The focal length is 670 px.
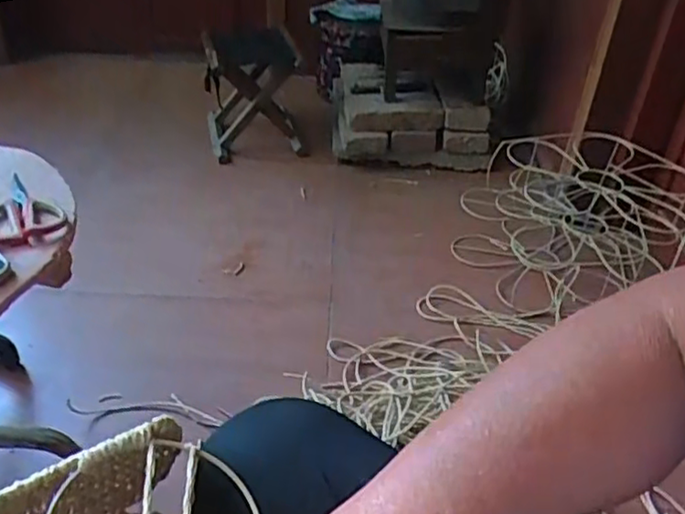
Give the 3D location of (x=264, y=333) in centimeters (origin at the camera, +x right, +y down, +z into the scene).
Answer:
(-14.0, 13.7, 119.6)

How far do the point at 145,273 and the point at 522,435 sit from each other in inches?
39.41

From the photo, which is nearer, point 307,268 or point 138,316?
point 138,316

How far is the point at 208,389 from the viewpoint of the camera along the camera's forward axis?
1121 millimetres

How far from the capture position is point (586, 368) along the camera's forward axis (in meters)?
0.318

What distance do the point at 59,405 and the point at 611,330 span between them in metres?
0.880

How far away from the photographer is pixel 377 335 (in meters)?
1.164

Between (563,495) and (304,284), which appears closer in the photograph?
(563,495)

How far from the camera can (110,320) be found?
1.129 m

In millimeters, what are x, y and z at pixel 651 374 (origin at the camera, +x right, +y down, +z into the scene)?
(143, 55, 315)

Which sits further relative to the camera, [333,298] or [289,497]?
[333,298]

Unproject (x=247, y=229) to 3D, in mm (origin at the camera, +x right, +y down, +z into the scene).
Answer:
(-193, -57, 1348)

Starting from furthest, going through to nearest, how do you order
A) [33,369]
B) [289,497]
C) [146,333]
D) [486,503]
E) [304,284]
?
[304,284] → [146,333] → [33,369] → [289,497] → [486,503]

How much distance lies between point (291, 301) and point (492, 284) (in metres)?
0.378

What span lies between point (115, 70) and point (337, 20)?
0.587 metres

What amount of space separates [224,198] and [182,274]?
24.3cm

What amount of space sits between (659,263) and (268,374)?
28.56 inches

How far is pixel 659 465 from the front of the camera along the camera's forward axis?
32.4 centimetres

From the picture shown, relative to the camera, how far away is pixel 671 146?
1.341 meters

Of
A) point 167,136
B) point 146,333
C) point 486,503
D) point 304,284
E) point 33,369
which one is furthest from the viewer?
point 167,136

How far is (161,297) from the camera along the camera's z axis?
1182mm

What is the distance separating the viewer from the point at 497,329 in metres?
1.160

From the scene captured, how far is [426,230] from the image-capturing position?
140.4 cm
